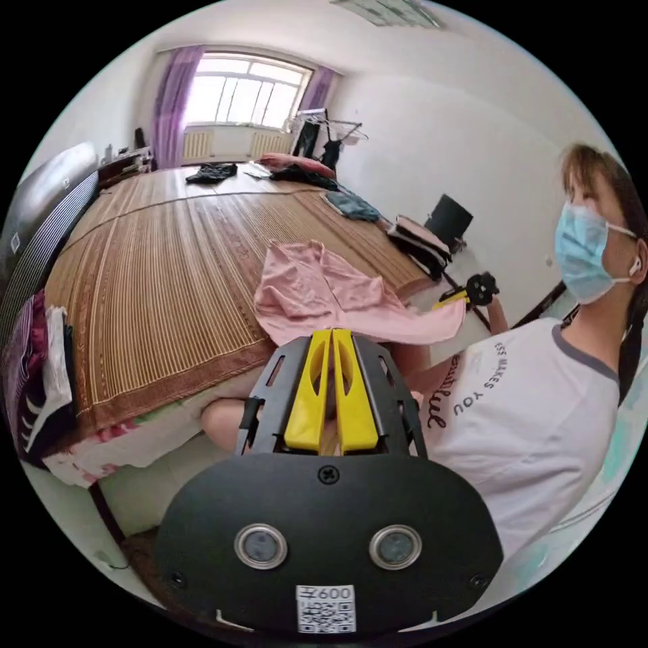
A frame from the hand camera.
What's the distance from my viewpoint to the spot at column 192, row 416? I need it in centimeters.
About 39.8 centimeters from the camera.

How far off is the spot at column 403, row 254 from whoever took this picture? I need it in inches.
That's 46.2 inches.

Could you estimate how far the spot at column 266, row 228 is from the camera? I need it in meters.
About 0.877 meters from the camera.

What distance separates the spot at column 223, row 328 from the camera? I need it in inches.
The spot at column 223, row 328 sits about 21.0 inches away.

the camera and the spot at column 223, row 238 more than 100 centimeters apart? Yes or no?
no

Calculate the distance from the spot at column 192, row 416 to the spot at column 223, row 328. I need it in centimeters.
Somewhere around 27.2 centimeters.

